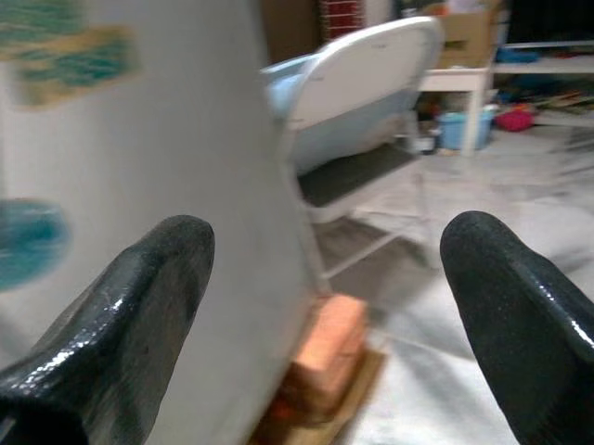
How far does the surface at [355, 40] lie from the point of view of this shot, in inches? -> Around 27in.
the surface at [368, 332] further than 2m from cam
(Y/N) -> N
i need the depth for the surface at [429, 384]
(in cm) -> 86cm or so.
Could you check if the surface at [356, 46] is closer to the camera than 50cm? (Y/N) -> N
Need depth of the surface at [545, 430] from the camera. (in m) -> Close to 0.07m.
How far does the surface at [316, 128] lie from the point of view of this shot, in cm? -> 82cm or so.
